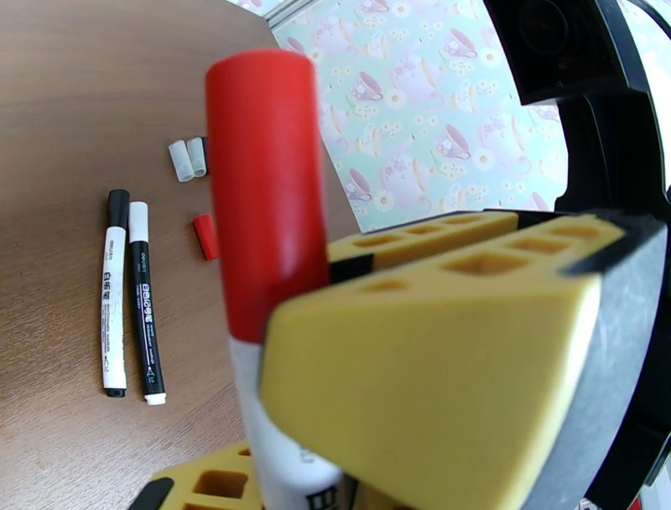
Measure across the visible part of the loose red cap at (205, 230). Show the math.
True size: about 3.9 cm
Endpoints: (200, 214), (215, 258)
Size in pixels = sqrt((215 - 200)^2 + (258 - 214)^2) = 46 px
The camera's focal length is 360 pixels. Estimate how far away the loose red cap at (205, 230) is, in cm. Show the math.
Distance = focal length * true size / size in pixels = 360 * 3.9 / 46 = 30.5 cm
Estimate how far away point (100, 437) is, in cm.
16.5
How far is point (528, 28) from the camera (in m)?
0.067
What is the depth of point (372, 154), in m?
0.622
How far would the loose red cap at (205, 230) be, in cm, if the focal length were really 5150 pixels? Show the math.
Distance = focal length * true size / size in pixels = 5150 * 3.9 / 46 = 436.6 cm
